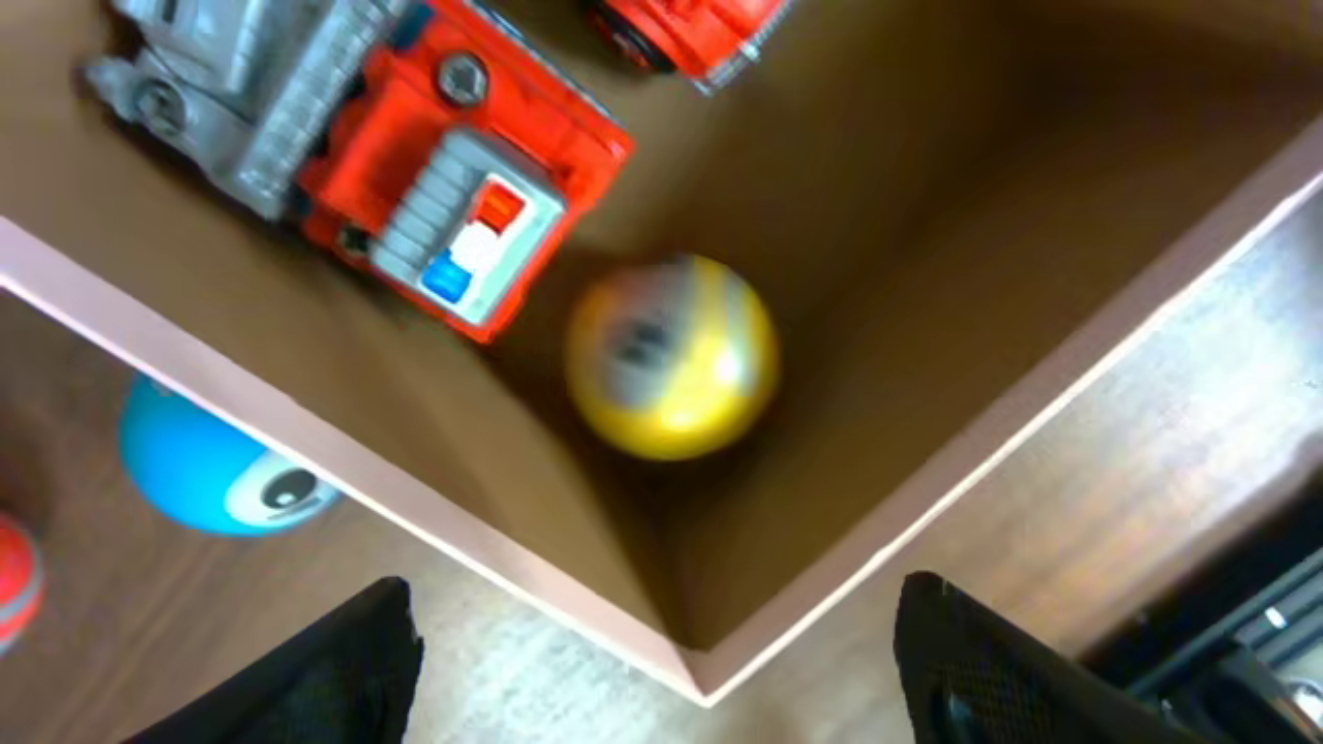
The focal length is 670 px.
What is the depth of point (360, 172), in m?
0.131
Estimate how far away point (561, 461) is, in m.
0.194
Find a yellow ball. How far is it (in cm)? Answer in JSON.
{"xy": [672, 339], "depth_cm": 17.6}
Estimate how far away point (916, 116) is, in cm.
20.7
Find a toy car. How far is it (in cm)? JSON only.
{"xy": [375, 114], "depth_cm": 12.9}
